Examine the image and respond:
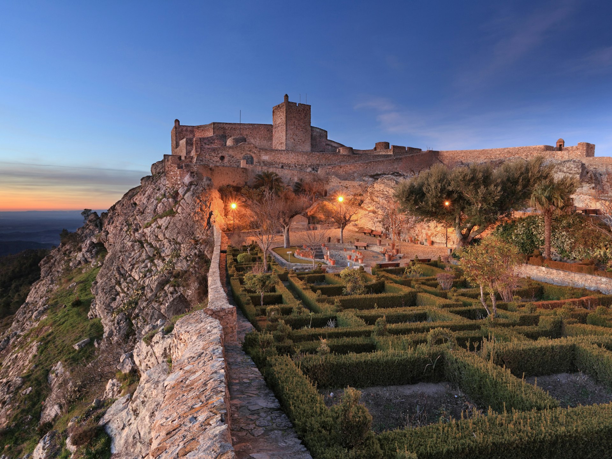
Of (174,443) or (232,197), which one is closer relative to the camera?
(174,443)

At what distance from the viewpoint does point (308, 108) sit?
4656cm

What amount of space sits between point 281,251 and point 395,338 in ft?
61.2

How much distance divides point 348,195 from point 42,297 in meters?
31.5

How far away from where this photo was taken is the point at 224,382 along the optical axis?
175 inches

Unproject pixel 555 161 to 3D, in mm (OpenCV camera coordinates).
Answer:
(27016, -7346, 38438)

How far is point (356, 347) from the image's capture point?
817 centimetres

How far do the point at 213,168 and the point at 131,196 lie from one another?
15.0 metres

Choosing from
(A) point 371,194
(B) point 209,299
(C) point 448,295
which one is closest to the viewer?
(B) point 209,299

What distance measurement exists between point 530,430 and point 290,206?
31524 millimetres

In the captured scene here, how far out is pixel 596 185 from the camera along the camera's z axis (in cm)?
3212

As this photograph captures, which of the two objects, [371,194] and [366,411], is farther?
[371,194]

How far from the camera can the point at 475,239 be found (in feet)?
85.1

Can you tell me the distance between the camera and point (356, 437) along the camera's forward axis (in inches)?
155

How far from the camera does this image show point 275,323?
9.64 m

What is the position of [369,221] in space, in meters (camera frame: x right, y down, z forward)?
(6.41, -0.82, 35.56)

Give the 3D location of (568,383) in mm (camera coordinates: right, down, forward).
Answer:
(5230, 3075, 7070)

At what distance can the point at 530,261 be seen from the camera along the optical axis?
61.5 feet

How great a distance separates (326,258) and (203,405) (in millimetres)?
19822

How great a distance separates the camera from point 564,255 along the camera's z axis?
1892cm

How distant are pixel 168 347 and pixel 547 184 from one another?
65.5 feet

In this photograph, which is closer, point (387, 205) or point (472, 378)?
point (472, 378)

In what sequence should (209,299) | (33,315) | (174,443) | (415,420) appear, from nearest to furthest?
1. (174,443)
2. (415,420)
3. (209,299)
4. (33,315)
